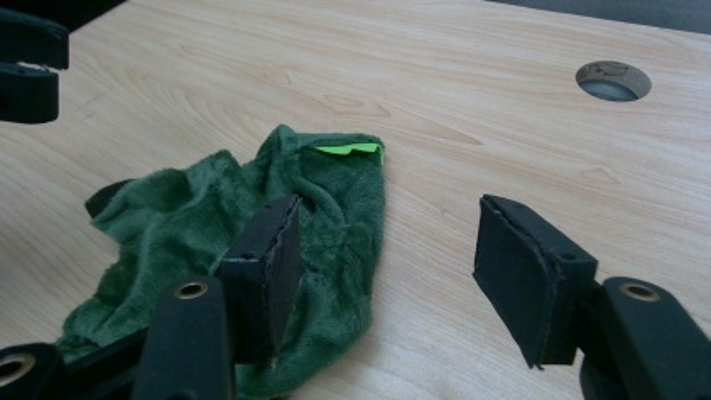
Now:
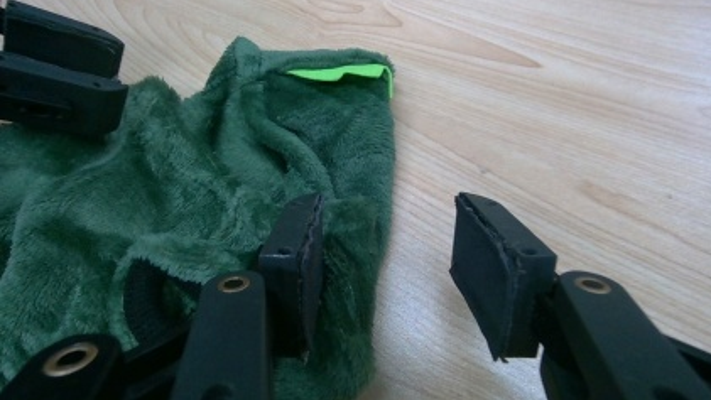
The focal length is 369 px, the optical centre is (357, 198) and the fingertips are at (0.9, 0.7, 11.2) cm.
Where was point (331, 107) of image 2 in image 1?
[344, 170]
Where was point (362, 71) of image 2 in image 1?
[363, 148]
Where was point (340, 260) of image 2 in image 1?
[351, 260]
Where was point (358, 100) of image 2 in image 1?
[361, 166]
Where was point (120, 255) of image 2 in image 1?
[209, 263]
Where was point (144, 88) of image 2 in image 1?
[219, 157]
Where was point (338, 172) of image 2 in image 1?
[348, 211]
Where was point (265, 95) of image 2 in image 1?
[300, 162]
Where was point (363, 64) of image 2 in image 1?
[364, 143]
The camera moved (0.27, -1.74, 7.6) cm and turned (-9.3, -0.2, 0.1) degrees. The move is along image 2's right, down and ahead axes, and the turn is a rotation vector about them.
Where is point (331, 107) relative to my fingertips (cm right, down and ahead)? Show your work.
Match in image 1: (344, 170)
Lens distortion: small
With the camera's turn undone = (344, 170) rotated by (9.3, 0.2, -0.1) degrees = (345, 108)
Disparity in x = 345 - 331 = 14 px
Pixels from centre = 345 - 357 = -12 px
Depth = (focal length * move right - pixels from centre * move ahead) / disparity = (369 * 0.27 - (-12) * 7.6) / 14 = (99.63 - (-91.2)) / 14 = 190.83 / 14 = 13.6 cm
Right of the camera = (x - centre x) * depth / focal length = (331 - 357) * 13.6 / 369 = -1.0 cm
Down from the camera = (y - centre y) * depth / focal length = (107 - 198) * 13.6 / 369 = -3.4 cm
Offset = (right, down, depth) - fingertips = (-1.0, -3.4, 13.6) - (0.9, 0.7, 11.2) = (-1.9, -4.1, 2.4) cm
Would closing now pinch that exact spot? no
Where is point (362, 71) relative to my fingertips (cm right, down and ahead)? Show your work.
Match in image 1: (363, 148)
Lens distortion: small
With the camera's turn undone = (363, 148) rotated by (9.3, 0.2, -0.1) degrees = (364, 85)
Disparity in y = 85 - 71 = 14 px
Pixels from centre = 85 - 198 = -113 px
Depth = (focal length * move down - pixels from centre * move ahead) / disparity = (369 * (-1.74) - (-113) * 7.6) / 14 = (-642.06 - (-858.8)) / 14 = 216.74 / 14 = 15.5 cm
Right of the camera = (x - centre x) * depth / focal length = (362 - 357) * 15.5 / 369 = 0.2 cm
Down from the camera = (y - centre y) * depth / focal length = (71 - 198) * 15.5 / 369 = -5.3 cm
Offset = (right, down, depth) - fingertips = (0.2, -5.3, 15.5) - (0.9, 0.7, 11.2) = (-0.7, -6.0, 4.3) cm
Would closing now pinch that exact spot? no
